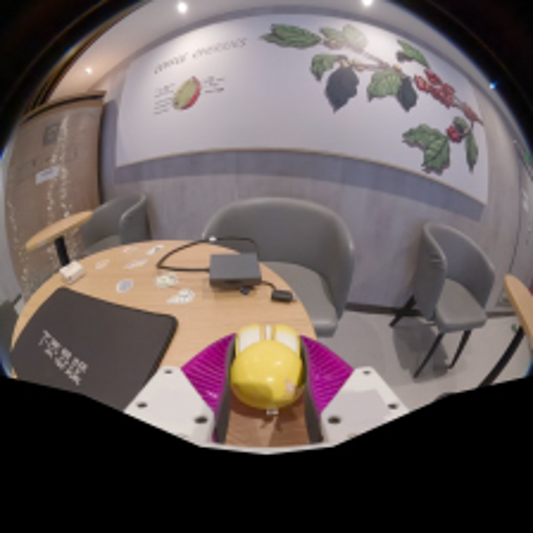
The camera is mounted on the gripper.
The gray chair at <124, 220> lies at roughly 1070 mm from the camera.
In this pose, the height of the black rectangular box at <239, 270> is 34 mm.
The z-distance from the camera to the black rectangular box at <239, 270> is 289 mm.
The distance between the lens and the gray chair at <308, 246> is 1012 mm.
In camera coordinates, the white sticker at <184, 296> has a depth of 276 mm.
